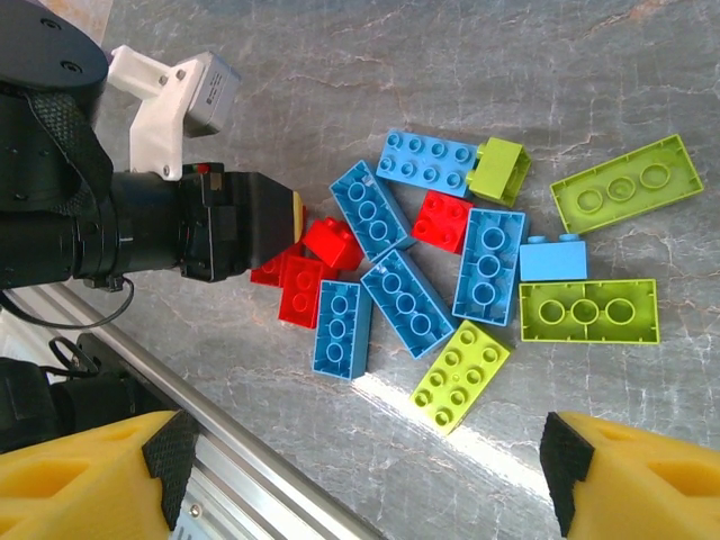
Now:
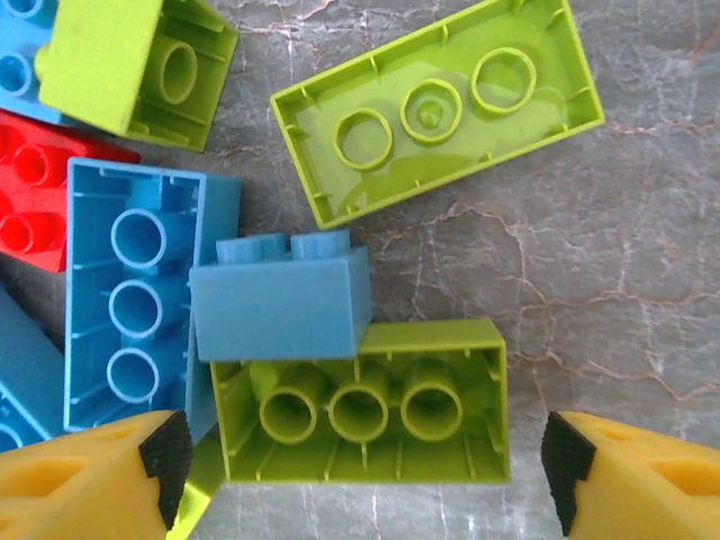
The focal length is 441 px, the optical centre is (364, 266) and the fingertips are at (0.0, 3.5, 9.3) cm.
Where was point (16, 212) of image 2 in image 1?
[442, 229]
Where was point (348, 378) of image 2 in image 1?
[579, 297]
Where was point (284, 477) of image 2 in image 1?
[548, 338]
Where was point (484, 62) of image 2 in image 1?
[645, 169]
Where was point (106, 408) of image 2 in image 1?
[468, 309]
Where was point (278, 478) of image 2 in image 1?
[546, 339]
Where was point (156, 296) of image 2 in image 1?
[498, 260]
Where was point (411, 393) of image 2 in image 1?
[610, 302]
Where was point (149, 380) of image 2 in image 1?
[490, 296]
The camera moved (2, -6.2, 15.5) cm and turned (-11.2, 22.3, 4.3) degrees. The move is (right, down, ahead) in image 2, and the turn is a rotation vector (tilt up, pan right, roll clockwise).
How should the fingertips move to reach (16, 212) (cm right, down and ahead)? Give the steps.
In image 1: (442, 229)
Lens distortion: small
With the camera's turn undone = (442, 229) rotated by (11.2, -22.3, -4.3) degrees = (261, 138)
Disparity in x = 261 - 16 = 245 px
Pixels from centre = 261 - 364 = -103 px
Depth = (focal length * move right - pixels from centre * move ahead) / disparity = (441 * 2 - (-103) * 15.5) / 245 = (882 - (-1596.5)) / 245 = 2478.5 / 245 = 10.1 cm
Right of the camera = (x - centre x) * depth / focal length = (16 - 364) * 10.1 / 441 = -8.0 cm
Down from the camera = (y - centre y) * depth / focal length = (212 - 266) * 10.1 / 441 = -1.2 cm
From the fingertips = (right, down, depth) - fingertips = (-8.0, -1.2, 10.1) - (0.0, 3.5, 9.3) = (-8.0, -4.7, 0.8) cm
Is that point where the fingertips would close? no
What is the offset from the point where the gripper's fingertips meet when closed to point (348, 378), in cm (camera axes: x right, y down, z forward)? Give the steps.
In image 1: (579, 297)
Lens distortion: small
With the camera's turn undone = (579, 297) rotated by (11.2, -22.3, -4.3) degrees = (391, 202)
Disparity in y = 202 - 378 = -176 px
Pixels from centre = 202 - 266 = -64 px
Depth = (focal length * move down - pixels from centre * move ahead) / disparity = (441 * (-6.2) - (-64) * 15.5) / (-176) = (-2734.2 - (-992)) / (-176) = -1742.2 / (-176) = 9.9 cm
Right of the camera = (x - centre x) * depth / focal length = (348 - 364) * 9.9 / 441 = -0.4 cm
Down from the camera = (y - centre y) * depth / focal length = (378 - 266) * 9.9 / 441 = 2.5 cm
From the fingertips = (right, down, depth) - fingertips = (-0.4, 2.5, 9.9) - (0.0, 3.5, 9.3) = (-0.4, -1.0, 0.6) cm
Is that point where the fingertips would close? maybe
